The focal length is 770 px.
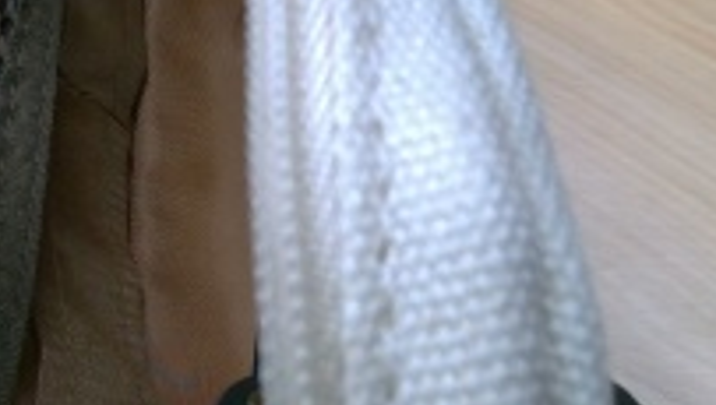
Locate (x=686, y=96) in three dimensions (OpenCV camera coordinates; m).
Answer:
(0.090, -0.029, 0.217)

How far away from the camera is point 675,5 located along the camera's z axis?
0.774 ft

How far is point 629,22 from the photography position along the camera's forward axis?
23.5cm

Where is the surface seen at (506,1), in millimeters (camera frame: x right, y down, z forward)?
(47, -64, 248)

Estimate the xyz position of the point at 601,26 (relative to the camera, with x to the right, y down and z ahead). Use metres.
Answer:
(0.073, -0.053, 0.236)

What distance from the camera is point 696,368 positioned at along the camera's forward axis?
0.177 m

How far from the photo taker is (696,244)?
19.3cm

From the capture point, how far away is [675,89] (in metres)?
0.219

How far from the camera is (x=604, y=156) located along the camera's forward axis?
0.691 feet

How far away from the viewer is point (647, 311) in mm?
186

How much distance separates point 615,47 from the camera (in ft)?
0.756

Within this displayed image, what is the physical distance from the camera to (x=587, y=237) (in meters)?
0.199
